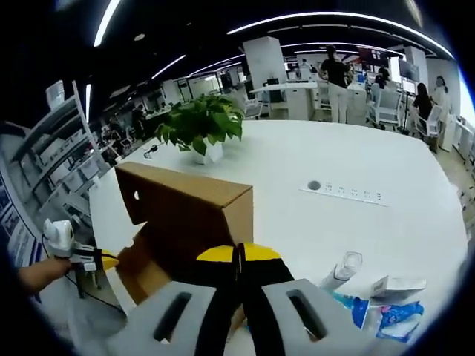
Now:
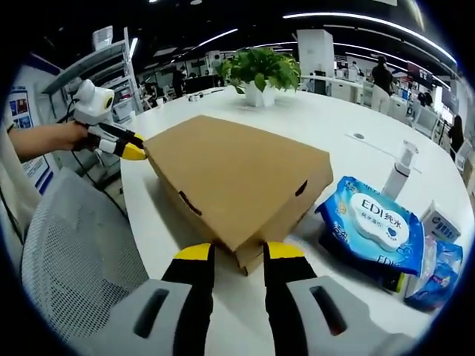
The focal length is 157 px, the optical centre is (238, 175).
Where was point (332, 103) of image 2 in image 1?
[285, 132]
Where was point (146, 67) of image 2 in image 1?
[105, 110]
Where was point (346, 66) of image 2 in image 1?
[297, 66]
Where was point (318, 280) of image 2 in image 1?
on the gripper
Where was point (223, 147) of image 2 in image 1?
hidden
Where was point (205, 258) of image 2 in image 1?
on the gripper
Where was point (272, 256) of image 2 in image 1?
on the gripper
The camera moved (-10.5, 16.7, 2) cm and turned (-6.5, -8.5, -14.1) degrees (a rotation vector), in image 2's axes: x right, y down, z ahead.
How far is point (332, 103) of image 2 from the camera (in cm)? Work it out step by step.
Same point in image 1: (285, 132)
Lens distortion: too large to triangulate
Estimated depth ~ 67.8 cm
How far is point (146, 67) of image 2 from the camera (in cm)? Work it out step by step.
Same point in image 1: (105, 110)
Lens distortion: too large to triangulate
Estimated depth ~ 439.6 cm
